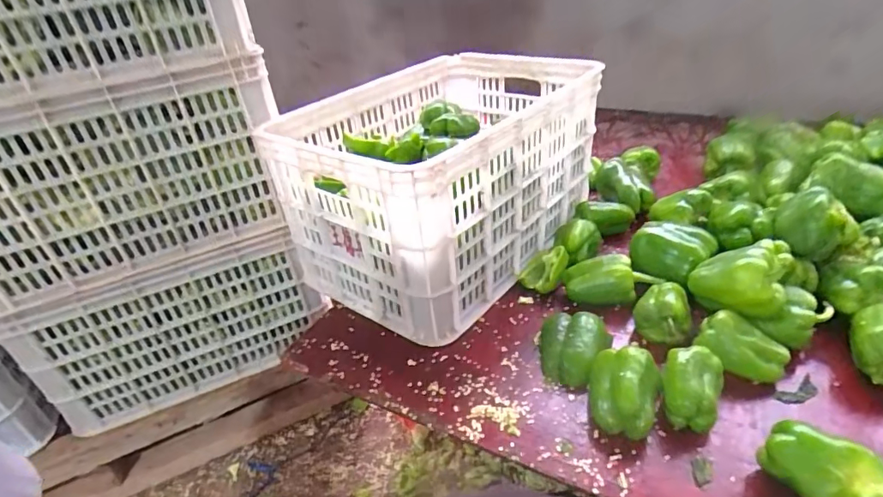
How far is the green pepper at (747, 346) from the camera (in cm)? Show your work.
Edge pixels: (702, 322), (783, 377)
Real size ≈ 12.3 cm
Size in pixels = √((783 - 702)² + (377 - 322)²) = 98 px
Focal length ≈ 480 px
Distance = focal length × real size / size in pixels = 480 × 12.3 / 98 = 60.2 cm
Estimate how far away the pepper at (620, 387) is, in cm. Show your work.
Edge pixels: (632, 345), (633, 441)
Real size ≈ 11.3 cm
Size in pixels = √((633 - 632)² + (441 - 345)²) = 96 px
Distance = focal length × real size / size in pixels = 480 × 11.3 / 96 = 56.5 cm
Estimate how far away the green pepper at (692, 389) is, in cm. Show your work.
Edge pixels: (694, 345), (694, 432)
Real size ≈ 10.1 cm
Size in pixels = 432 - 345 = 87 px
Distance = focal length × real size / size in pixels = 480 × 10.1 / 87 = 55.7 cm
